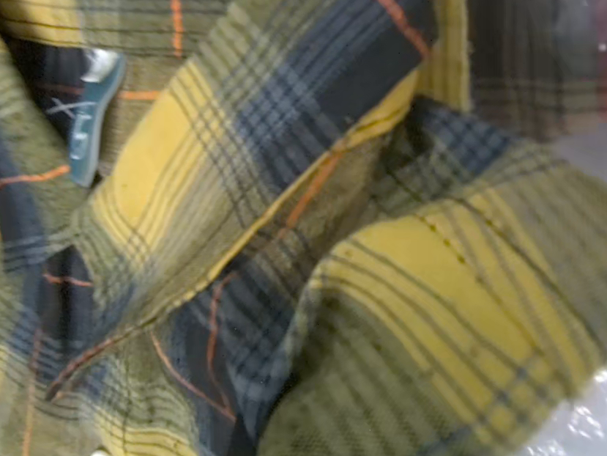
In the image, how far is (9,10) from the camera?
13.3 centimetres

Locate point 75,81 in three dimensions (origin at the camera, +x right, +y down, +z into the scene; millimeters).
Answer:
(-66, -40, 133)

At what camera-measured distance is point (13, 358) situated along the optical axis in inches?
7.46

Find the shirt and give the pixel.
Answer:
(174,181)

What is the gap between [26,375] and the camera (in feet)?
0.619

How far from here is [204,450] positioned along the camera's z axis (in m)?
0.160

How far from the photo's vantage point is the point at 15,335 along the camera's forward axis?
0.187 m

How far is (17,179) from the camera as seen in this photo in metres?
0.147

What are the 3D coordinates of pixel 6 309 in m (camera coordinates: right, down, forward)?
(-0.115, 0.029, 0.186)

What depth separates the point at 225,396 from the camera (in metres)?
0.141

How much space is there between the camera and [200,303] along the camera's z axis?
5.21 inches
